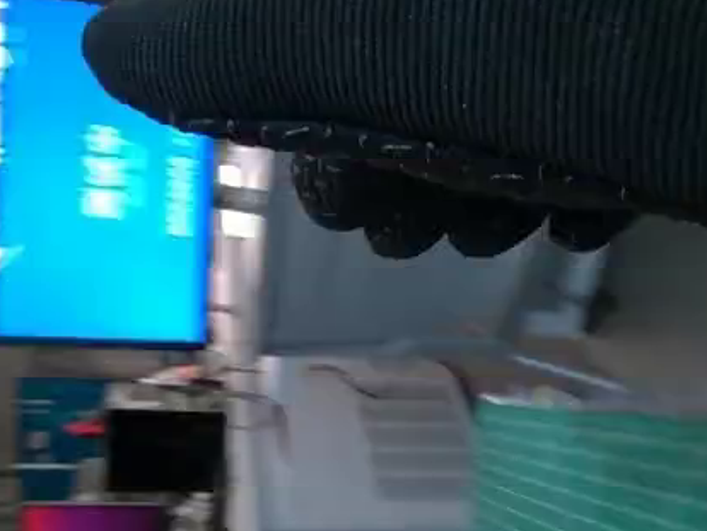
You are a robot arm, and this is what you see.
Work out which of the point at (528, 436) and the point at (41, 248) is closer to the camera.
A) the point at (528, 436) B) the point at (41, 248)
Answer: A) the point at (528, 436)
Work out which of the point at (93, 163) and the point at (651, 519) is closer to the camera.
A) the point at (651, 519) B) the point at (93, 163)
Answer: A) the point at (651, 519)
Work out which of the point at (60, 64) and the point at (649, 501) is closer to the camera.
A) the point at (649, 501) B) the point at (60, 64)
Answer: A) the point at (649, 501)
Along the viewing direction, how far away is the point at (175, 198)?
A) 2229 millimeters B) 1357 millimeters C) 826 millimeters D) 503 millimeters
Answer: C) 826 millimeters
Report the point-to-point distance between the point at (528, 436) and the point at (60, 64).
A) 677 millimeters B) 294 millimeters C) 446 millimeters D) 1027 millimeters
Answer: A) 677 millimeters
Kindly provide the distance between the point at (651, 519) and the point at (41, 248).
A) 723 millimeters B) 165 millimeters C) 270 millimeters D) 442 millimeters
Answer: A) 723 millimeters
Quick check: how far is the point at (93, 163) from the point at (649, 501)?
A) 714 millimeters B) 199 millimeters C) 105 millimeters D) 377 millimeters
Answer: A) 714 millimeters
